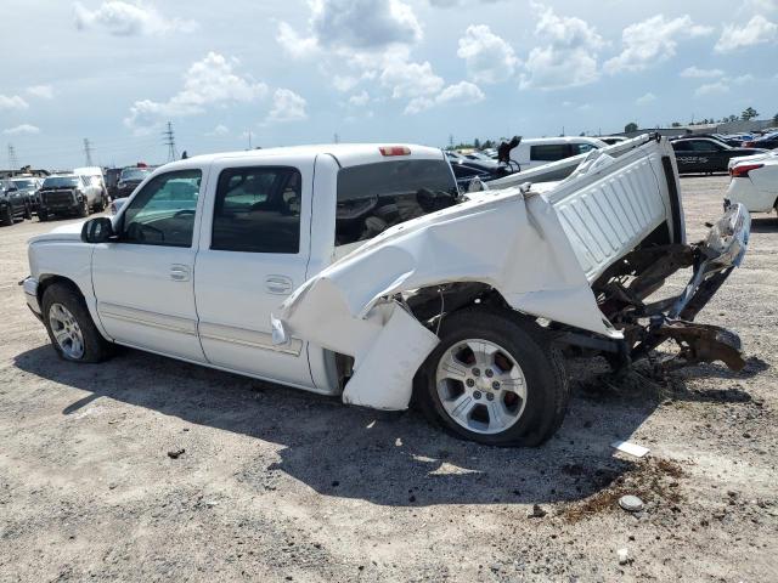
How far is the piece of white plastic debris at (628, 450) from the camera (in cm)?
380.8
